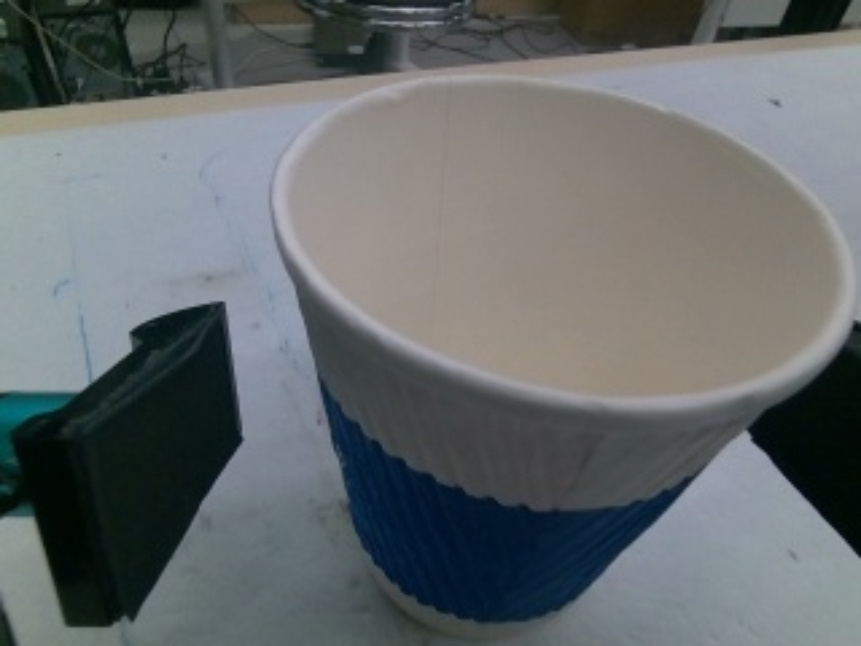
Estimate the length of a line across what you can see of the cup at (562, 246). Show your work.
Real span ≈ 7.5 cm
Edge pixels: (517, 79), (640, 531)
Apparent span = √((640 - 517)² + (531 - 79)²) = 468 px
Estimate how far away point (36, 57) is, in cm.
118.0
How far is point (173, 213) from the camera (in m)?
0.22
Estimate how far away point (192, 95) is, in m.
0.30
